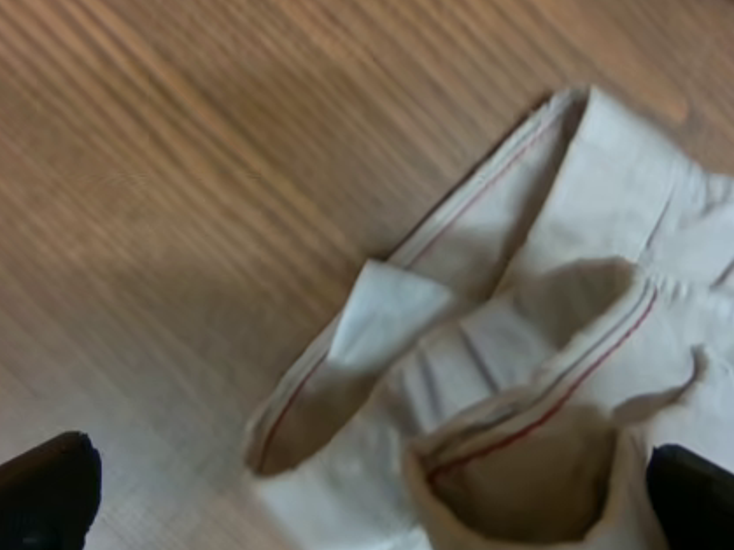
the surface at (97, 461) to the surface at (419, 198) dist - 14.0 centimeters
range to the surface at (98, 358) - 20.2 centimeters
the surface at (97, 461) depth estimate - 9.8 centimeters
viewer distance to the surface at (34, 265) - 20.0 centimeters
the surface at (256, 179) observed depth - 20.3 centimeters
